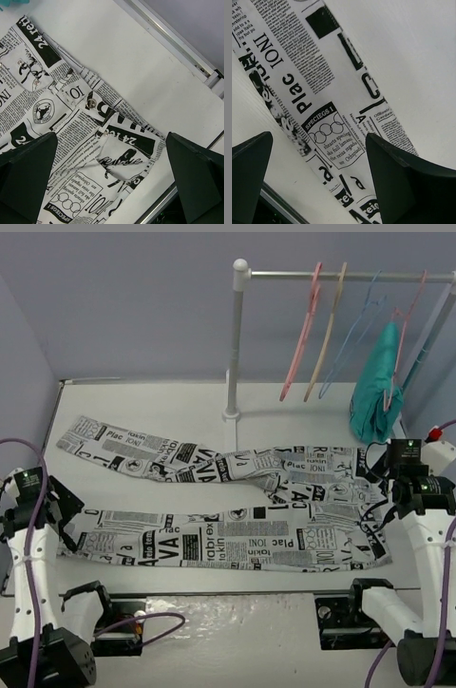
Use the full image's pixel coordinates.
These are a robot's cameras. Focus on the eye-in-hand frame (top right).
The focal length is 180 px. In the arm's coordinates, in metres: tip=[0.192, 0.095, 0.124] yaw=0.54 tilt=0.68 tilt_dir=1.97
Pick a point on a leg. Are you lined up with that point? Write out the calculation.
Leg: pixel (319, 70)
Going straight down, the gripper lands at: (313, 109)
Offset right in the image: about 0.008 m
Offset up in the image: about 0.055 m
Image right, in the arm's axes = (cos(yaw), sin(yaw)) = (cos(0.54), sin(0.54)) = (0.858, 0.514)
Image up, in the arm's axes = (-sin(yaw), cos(yaw)) = (-0.514, 0.858)
Move = offset right * image right + offset up * image up = 0.008 * (0.858, 0.514) + 0.055 * (-0.514, 0.858) = (-0.021, 0.051) m
Target = tip + move = (0.192, 0.095) + (-0.021, 0.051) = (0.171, 0.146) m
Distance to move = sqrt((-0.021)^2 + 0.051^2) = 0.055 m
Lined up (within 0.02 m)? 0.055 >= 0.02, so no
